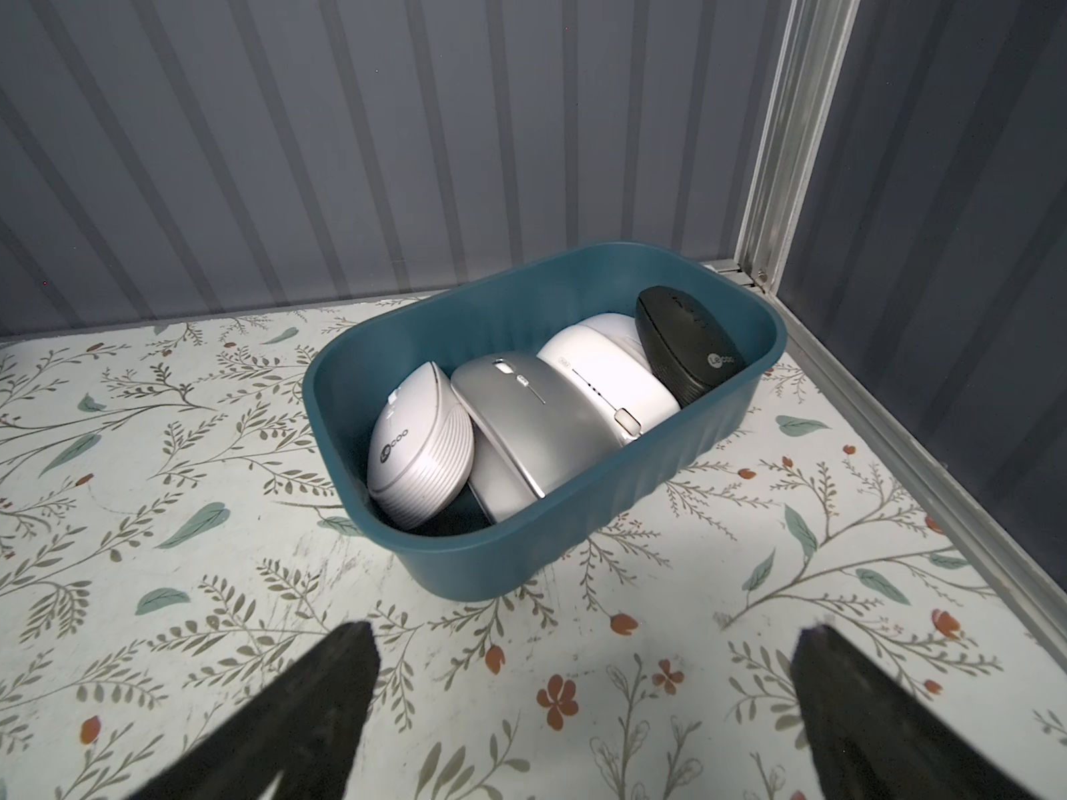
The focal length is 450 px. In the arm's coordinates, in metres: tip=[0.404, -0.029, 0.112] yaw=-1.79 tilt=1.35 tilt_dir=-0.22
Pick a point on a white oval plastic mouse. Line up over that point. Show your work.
White oval plastic mouse: pixel (424, 443)
Spot straight below the gripper: (591, 784)
Gap right in the picture ≈ -0.079 m
Gap up in the picture ≈ 0.107 m
Picture right, in the arm's axes = (cos(yaw), sin(yaw)) = (cos(-1.79), sin(-1.79)) = (-0.217, -0.976)
Picture up, in the arm's axes = (-sin(yaw), cos(yaw)) = (0.976, -0.217)
Move = gap right * picture right + gap up * picture up = -0.079 * (-0.217, -0.976) + 0.107 * (0.976, -0.217) = (0.122, 0.054) m
Target = tip + move = (0.404, -0.029) + (0.122, 0.054) = (0.526, 0.025) m
Distance to move = sqrt(0.122^2 + 0.054^2) = 0.133 m
Lined up already (within 0.02 m)? 0.133 >= 0.02, so no
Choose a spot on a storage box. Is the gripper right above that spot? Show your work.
Storage box: pixel (513, 309)
Spot straight below the gripper: (591, 784)
Gap right in the picture ≈ -0.055 m
Gap up in the picture ≈ 0.230 m
Picture right, in the arm's axes = (cos(yaw), sin(yaw)) = (cos(-1.79), sin(-1.79)) = (-0.217, -0.976)
Picture up, in the arm's axes = (-sin(yaw), cos(yaw)) = (0.976, -0.217)
Move = gap right * picture right + gap up * picture up = -0.055 * (-0.217, -0.976) + 0.230 * (0.976, -0.217) = (0.236, 0.004) m
Target = tip + move = (0.404, -0.029) + (0.236, 0.004) = (0.640, -0.025) m
Distance to move = sqrt(0.236^2 + 0.004^2) = 0.236 m
Lined up (within 0.02 m)? 0.236 >= 0.02, so no
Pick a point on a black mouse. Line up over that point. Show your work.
Black mouse: pixel (695, 359)
Spot straight below the gripper: (591, 784)
Gap right in the picture ≈ 0.060 m
Gap up in the picture ≈ 0.173 m
Picture right, in the arm's axes = (cos(yaw), sin(yaw)) = (cos(-1.79), sin(-1.79)) = (-0.217, -0.976)
Picture up, in the arm's axes = (-sin(yaw), cos(yaw)) = (0.976, -0.217)
Move = gap right * picture right + gap up * picture up = 0.060 * (-0.217, -0.976) + 0.173 * (0.976, -0.217) = (0.156, -0.096) m
Target = tip + move = (0.404, -0.029) + (0.156, -0.096) = (0.560, -0.125) m
Distance to move = sqrt(0.156^2 + (-0.096)^2) = 0.183 m
Lined up already (within 0.02 m)? 0.183 >= 0.02, so no
